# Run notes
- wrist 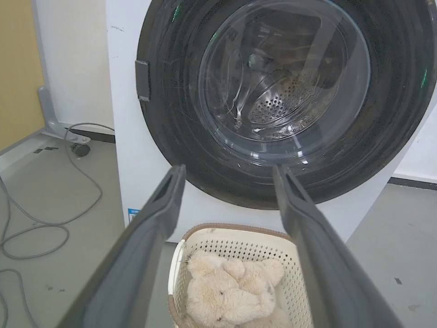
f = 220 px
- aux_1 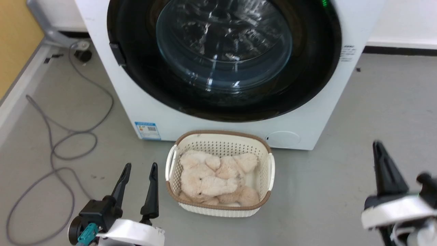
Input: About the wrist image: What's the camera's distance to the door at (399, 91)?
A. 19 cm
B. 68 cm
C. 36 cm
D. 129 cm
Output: C. 36 cm
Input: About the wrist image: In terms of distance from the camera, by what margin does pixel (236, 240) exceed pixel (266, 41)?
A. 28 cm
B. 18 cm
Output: B. 18 cm
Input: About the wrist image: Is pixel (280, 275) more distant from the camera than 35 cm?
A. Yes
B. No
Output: A. Yes
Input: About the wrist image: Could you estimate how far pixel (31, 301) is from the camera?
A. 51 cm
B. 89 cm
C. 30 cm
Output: A. 51 cm
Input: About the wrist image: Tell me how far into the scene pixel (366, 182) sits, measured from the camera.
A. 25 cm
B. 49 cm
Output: B. 49 cm
